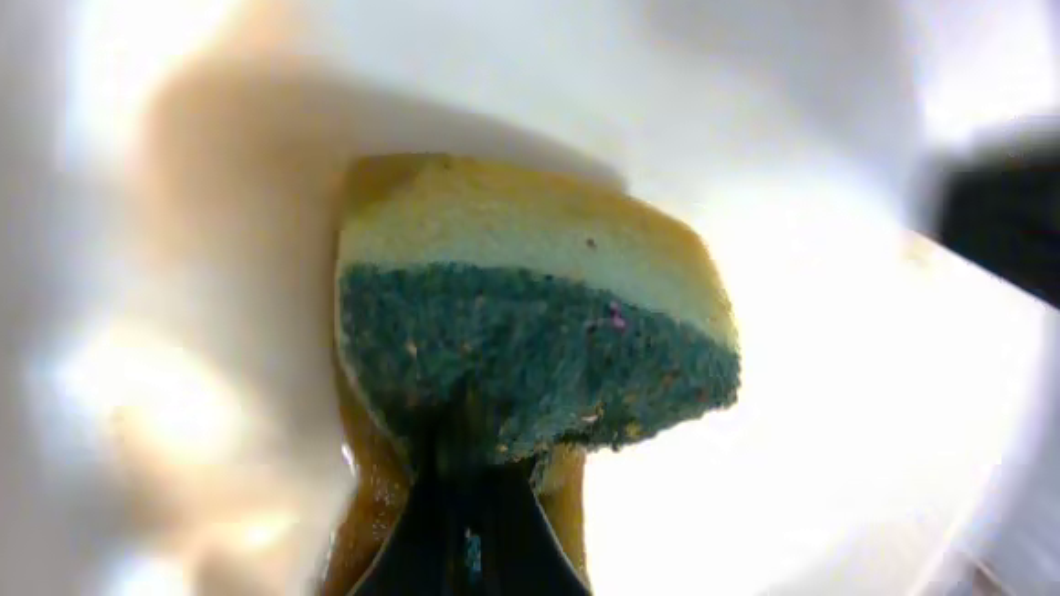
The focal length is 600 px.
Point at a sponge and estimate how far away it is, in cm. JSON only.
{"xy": [538, 339], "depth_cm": 8.4}
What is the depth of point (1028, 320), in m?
0.152
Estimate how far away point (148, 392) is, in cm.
8.4
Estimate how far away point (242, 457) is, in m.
0.092
